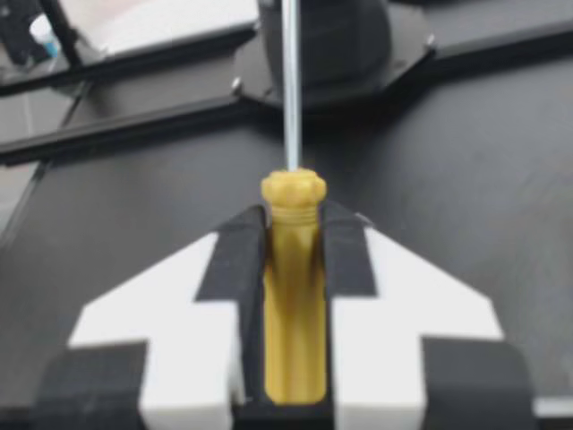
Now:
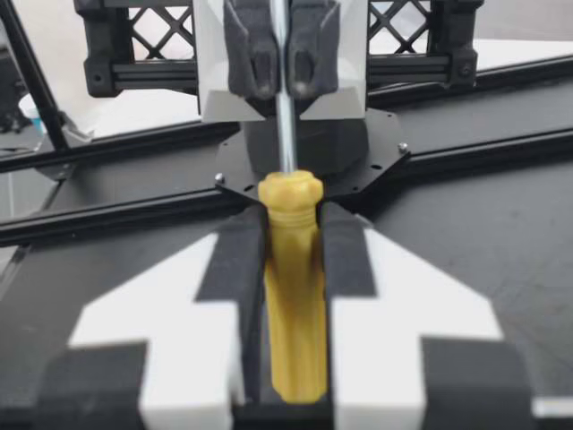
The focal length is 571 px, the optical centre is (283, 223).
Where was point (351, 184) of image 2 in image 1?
[374, 83]
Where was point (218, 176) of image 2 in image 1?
[235, 82]
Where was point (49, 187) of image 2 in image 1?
[67, 105]
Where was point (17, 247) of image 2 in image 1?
[38, 163]
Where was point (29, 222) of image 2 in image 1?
[50, 138]
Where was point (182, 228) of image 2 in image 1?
[202, 137]
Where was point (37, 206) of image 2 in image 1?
[54, 123]
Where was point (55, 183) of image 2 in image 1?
[72, 101]
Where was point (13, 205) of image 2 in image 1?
[31, 122]
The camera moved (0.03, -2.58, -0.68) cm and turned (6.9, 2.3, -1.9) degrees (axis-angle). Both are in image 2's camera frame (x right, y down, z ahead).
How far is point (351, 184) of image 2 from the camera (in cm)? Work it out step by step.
In image 1: (374, 83)
Lens distortion: small
With the camera's turn undone = (374, 83) rotated by (-6.9, -2.3, 1.9) degrees = (352, 157)
Parallax in y = 157 - 184 = -27 px
Pixels from centre = 157 - 223 = -66 px
Depth = (focal length × move down - pixels from centre × move ahead) / parallax = (571 × (-2.58) - (-66) × (-0.68)) / (-27) = (-1473.18 - 44.88) / (-27) = -1518.06 / (-27) = 56.2 cm
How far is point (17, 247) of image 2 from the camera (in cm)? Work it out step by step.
In image 1: (38, 163)
Lens distortion: small
With the camera's turn undone = (38, 163) rotated by (-6.9, -2.3, 1.9) degrees = (13, 223)
Parallax in y = 223 - 247 = -24 px
Pixels from centre = 223 - 223 = 0 px
Depth = (focal length × move down - pixels from centre × move ahead) / parallax = (571 × (-2.58) - 0 × (-0.68)) / (-24) = (-1473.18 - 0) / (-24) = -1473.18 / (-24) = 61.4 cm
